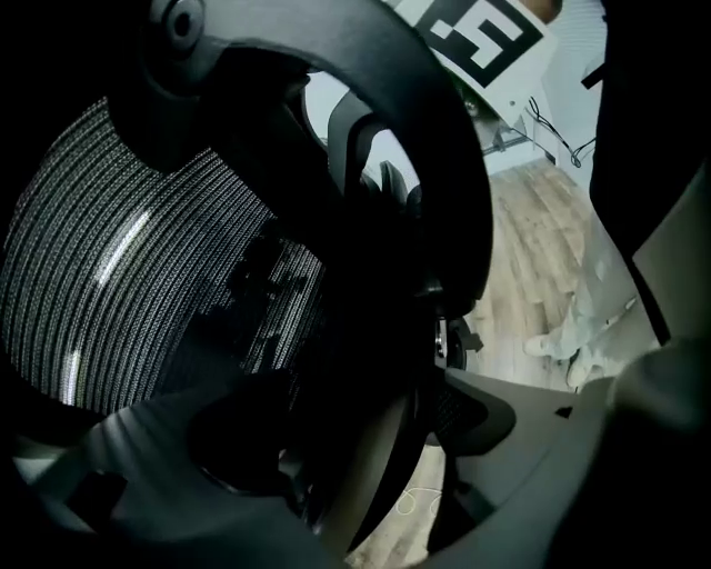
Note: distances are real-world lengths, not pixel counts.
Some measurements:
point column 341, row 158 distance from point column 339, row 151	0.2 inches
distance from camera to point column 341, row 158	4.3 inches
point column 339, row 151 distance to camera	4.1 inches
